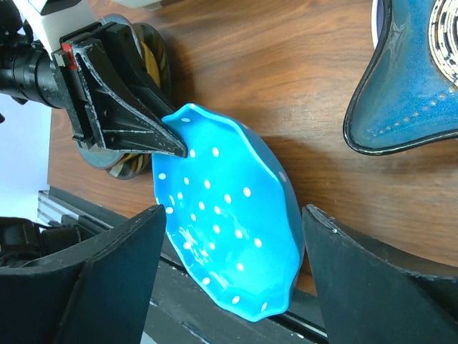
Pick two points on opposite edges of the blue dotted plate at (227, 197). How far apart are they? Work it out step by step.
Real size ≈ 17.6 cm
Edge pixels: (196, 105), (264, 317)
Apparent size = √((264 - 196)² + (317 - 105)²) = 223 px
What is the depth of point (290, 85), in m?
0.260
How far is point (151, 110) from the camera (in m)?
0.265
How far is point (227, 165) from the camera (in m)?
0.239
